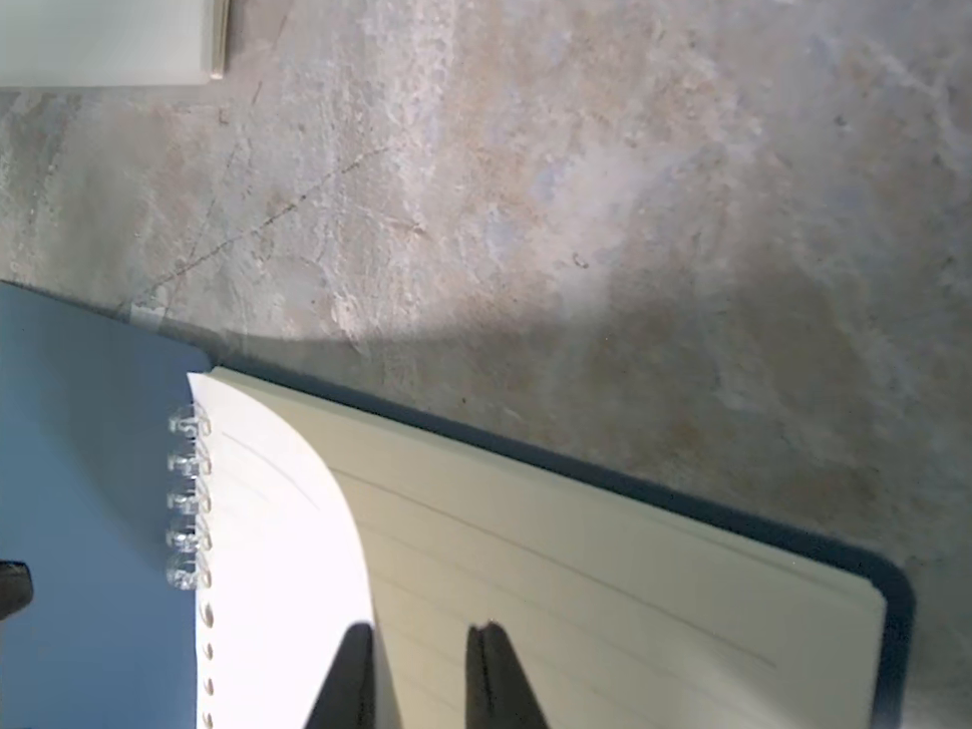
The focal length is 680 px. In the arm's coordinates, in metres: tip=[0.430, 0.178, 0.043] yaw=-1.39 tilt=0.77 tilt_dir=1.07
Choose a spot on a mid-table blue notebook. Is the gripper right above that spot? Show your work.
Mid-table blue notebook: pixel (227, 513)
Going straight down, the gripper lands at: (526, 574)
Gap right in the image ≈ -0.087 m
Gap up in the image ≈ -0.009 m, after correcting for the viewing angle (in raw pixels, the point is above the landing spot)
Image right, in the arm's axes = (cos(yaw), sin(yaw)) = (cos(-1.39), sin(-1.39)) = (0.180, -0.984)
Image up, in the arm's axes = (-sin(yaw), cos(yaw)) = (0.984, 0.180)
Move = gap right * image right + gap up * image up = -0.087 * (0.180, -0.984) + (-0.009) * (0.984, 0.180) = (-0.025, 0.084) m
Target = tip + move = (0.430, 0.178) + (-0.025, 0.084) = (0.405, 0.262) m
Distance to move = sqrt((-0.025)^2 + 0.084^2) = 0.088 m
Lined up (within 0.02 m)? 0.088 >= 0.02, so no
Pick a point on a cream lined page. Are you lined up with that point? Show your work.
Cream lined page: pixel (695, 643)
Going straight down, the gripper lands at: (526, 574)
Gap right in the image ≈ 0.029 m
Gap up in the image ≈ -0.003 m
Image right, in the arm's axes = (cos(yaw), sin(yaw)) = (cos(-1.39), sin(-1.39)) = (0.180, -0.984)
Image up, in the arm's axes = (-sin(yaw), cos(yaw)) = (0.984, 0.180)
Move = gap right * image right + gap up * image up = 0.029 * (0.180, -0.984) + (-0.003) * (0.984, 0.180) = (0.002, -0.029) m
Target = tip + move = (0.430, 0.178) + (0.002, -0.029) = (0.432, 0.149) m
Distance to move = sqrt(0.002^2 + (-0.029)^2) = 0.029 m
Lined up (within 0.02 m)? 0.029 >= 0.02, so no
